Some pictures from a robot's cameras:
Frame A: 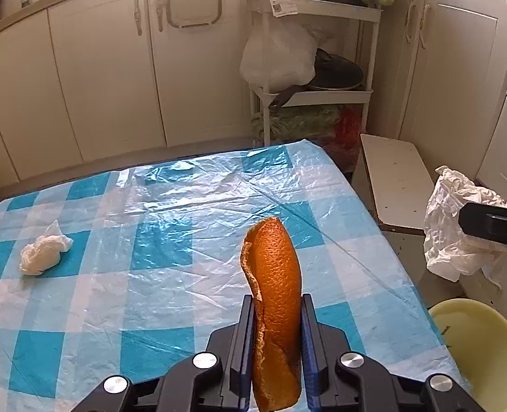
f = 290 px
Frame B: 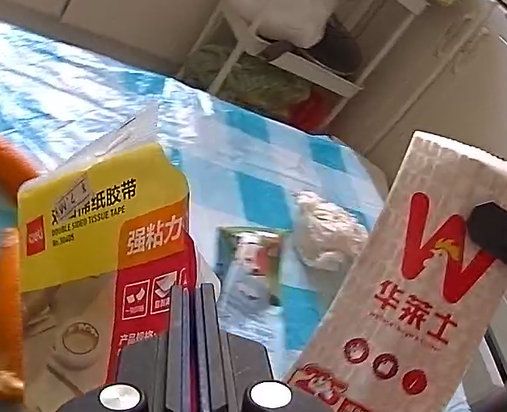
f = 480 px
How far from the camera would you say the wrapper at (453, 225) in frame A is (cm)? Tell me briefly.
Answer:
Around 14.3 centimetres.
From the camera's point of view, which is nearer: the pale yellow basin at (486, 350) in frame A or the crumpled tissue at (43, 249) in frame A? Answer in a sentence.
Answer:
The crumpled tissue is in front.
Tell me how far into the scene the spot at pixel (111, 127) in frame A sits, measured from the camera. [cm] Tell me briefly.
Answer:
Looks like 100.0 centimetres.
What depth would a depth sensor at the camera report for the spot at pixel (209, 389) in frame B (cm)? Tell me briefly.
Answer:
Close to 8.5 centimetres.
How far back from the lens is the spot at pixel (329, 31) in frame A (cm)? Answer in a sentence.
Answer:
It's about 82.3 centimetres away.
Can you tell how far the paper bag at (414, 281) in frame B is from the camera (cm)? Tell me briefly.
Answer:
Approximately 19.3 centimetres.
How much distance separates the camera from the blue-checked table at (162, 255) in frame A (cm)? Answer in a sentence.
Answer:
Its depth is about 24.0 centimetres.
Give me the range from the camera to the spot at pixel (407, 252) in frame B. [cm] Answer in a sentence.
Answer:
It's roughly 19.5 centimetres from the lens.
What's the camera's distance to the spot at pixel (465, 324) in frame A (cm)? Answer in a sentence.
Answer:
Its depth is about 37.9 centimetres.
